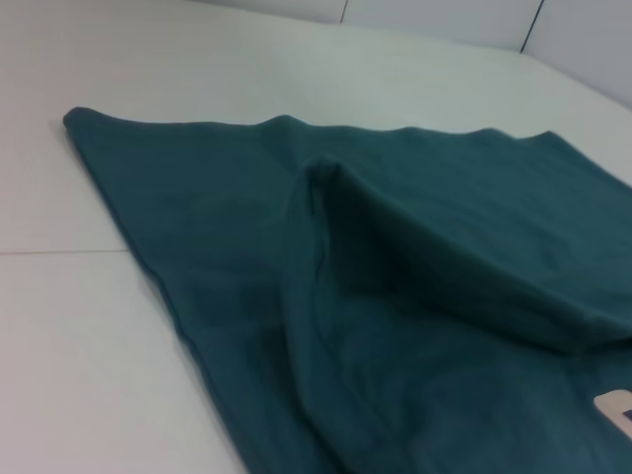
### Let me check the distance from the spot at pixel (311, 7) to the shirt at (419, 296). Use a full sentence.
The actual distance between the spot at pixel (311, 7) and the shirt at (419, 296) is close to 0.687 m.

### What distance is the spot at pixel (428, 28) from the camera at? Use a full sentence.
Along the camera's viewing axis, the spot at pixel (428, 28) is 1.043 m out.

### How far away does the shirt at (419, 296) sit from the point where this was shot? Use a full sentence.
Along the camera's viewing axis, the shirt at (419, 296) is 0.361 m out.

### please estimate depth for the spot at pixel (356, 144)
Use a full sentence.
The camera is separated from the spot at pixel (356, 144) by 0.556 m.

